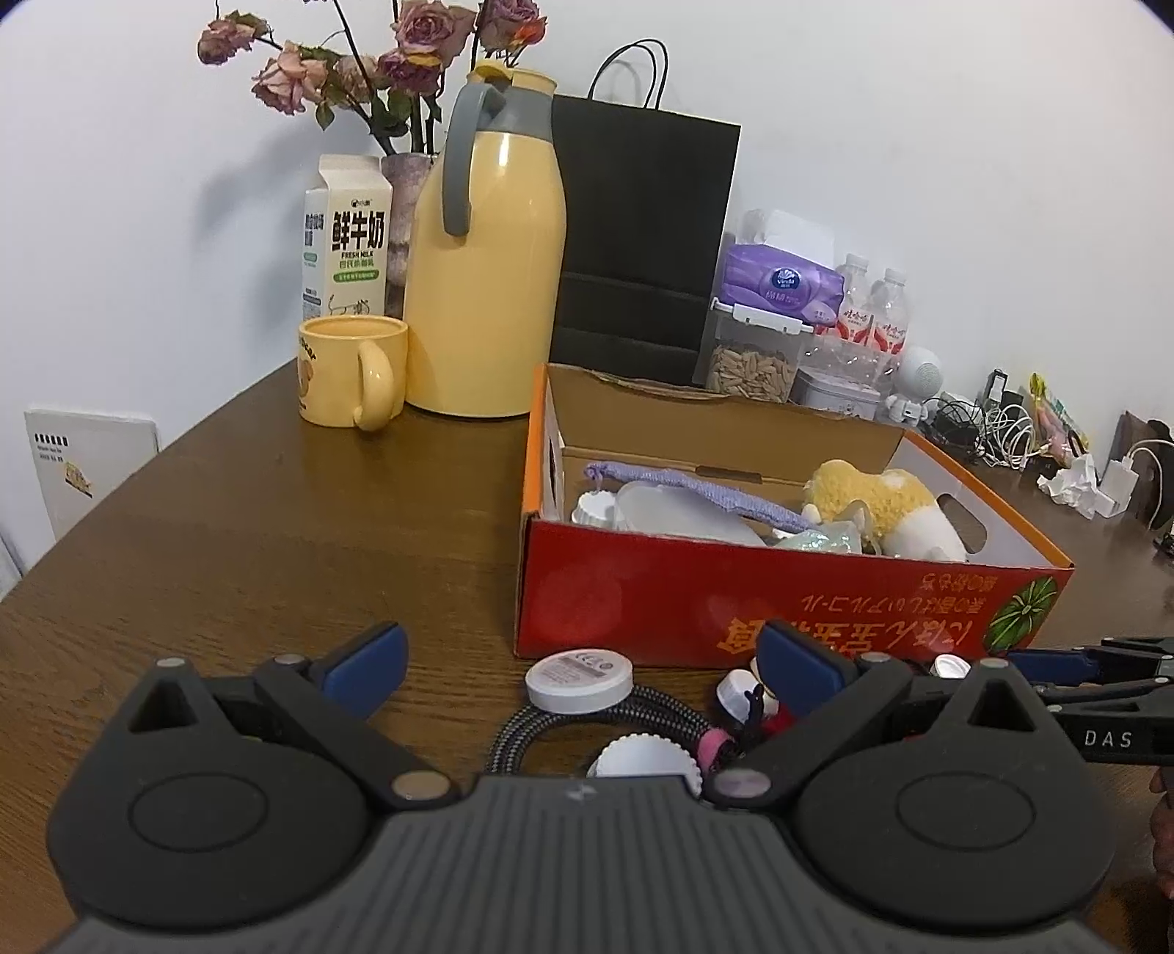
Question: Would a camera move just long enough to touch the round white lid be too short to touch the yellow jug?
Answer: yes

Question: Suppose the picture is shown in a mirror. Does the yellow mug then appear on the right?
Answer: yes

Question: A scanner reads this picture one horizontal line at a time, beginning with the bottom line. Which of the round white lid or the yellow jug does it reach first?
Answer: the round white lid

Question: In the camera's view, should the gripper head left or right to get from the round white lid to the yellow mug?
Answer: left

